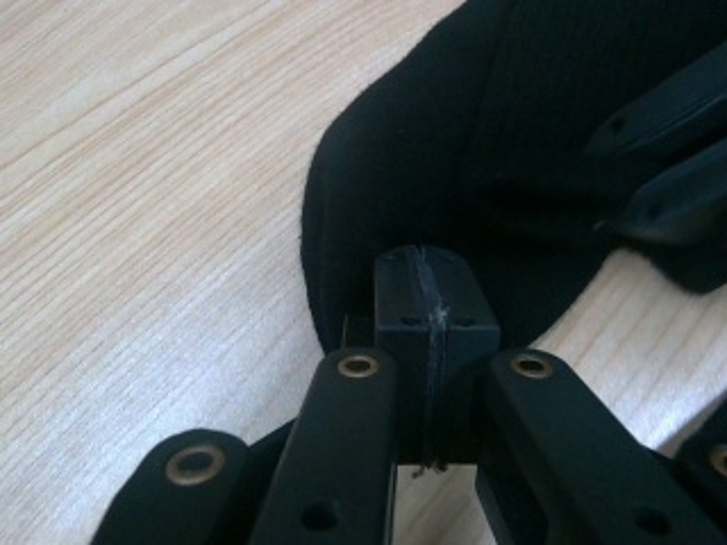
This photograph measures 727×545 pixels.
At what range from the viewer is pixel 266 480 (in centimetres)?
6.4

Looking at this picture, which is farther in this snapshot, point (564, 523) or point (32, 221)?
point (32, 221)

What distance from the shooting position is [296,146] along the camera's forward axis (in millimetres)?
133

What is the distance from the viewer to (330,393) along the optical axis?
66 mm

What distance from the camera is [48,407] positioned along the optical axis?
11.1cm

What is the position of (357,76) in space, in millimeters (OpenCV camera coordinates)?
(-2, -57, 141)

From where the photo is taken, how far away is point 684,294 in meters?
0.111

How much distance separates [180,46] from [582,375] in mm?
145

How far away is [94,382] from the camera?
4.41 inches

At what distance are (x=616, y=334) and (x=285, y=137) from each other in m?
0.097

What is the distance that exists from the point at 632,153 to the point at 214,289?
9.2 cm

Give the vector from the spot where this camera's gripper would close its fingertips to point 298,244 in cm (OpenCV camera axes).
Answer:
(-2.8, -1.4, 1.0)

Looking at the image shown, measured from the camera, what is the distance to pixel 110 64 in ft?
0.491

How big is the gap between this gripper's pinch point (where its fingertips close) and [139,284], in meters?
0.067

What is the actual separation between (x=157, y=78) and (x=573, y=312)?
13.2cm

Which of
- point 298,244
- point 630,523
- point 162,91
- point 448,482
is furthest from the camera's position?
point 162,91

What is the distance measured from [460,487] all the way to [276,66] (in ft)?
0.401

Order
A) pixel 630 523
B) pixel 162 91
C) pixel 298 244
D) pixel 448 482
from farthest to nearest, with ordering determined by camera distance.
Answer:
pixel 162 91 > pixel 298 244 > pixel 448 482 > pixel 630 523

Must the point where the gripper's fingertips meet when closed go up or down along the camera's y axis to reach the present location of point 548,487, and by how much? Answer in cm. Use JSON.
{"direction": "down", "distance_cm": 1.7}

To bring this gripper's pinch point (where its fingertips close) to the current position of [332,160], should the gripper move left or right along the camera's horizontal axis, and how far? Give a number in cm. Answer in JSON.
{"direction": "left", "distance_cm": 1.9}

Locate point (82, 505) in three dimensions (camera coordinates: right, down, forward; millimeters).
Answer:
(-58, 49, 102)

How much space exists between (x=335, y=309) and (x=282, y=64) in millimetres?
86

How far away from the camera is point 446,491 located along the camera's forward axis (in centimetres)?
9.8

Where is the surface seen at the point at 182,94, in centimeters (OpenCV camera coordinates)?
(-5.2, -5.2, 14.3)

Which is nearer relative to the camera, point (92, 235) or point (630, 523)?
point (630, 523)

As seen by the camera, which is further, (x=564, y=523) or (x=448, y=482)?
(x=448, y=482)

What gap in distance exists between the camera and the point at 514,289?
0.311ft
